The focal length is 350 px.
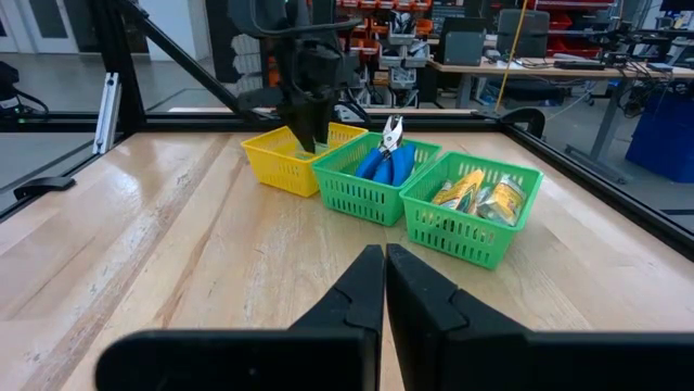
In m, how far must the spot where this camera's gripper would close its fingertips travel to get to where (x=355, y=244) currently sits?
0.26

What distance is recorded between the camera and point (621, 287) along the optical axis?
12.39 inches

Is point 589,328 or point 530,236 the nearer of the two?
point 589,328

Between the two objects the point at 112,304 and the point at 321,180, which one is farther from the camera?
the point at 321,180

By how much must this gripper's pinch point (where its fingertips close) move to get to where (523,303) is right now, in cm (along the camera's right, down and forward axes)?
(13.6, 7.0, 18.5)

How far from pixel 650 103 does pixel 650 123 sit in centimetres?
14.7

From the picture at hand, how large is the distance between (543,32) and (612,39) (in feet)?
1.59

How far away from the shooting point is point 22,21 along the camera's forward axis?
4.13m

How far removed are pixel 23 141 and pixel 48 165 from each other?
17.6 cm

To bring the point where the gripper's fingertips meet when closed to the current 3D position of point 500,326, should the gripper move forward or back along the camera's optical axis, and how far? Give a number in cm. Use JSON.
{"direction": "back", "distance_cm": 5.1}

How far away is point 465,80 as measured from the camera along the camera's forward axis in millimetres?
2430

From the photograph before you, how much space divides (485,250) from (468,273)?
0.088 ft

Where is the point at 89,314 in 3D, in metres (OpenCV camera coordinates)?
(-0.204, 0.091, 0.273)

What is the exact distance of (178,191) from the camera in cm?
45.9

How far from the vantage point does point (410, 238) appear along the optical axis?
14.49 inches

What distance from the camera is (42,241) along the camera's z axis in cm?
35.6

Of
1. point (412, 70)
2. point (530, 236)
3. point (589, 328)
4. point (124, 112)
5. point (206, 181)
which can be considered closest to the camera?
point (589, 328)

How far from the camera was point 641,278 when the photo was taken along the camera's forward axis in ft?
1.07

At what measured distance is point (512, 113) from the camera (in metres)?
0.71

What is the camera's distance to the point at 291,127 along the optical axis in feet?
1.55

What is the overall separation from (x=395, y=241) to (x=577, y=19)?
177.29 inches

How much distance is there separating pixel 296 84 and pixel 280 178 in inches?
4.75

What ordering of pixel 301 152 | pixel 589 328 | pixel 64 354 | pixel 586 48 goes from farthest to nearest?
pixel 586 48, pixel 301 152, pixel 589 328, pixel 64 354

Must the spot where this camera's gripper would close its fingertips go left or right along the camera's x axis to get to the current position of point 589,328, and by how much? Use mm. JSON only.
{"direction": "right", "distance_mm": 177}

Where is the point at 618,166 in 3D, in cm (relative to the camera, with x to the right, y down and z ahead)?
(214.8, -25.3, 277.7)

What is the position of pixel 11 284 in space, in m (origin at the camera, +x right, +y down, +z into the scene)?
(-0.292, 0.074, 0.301)
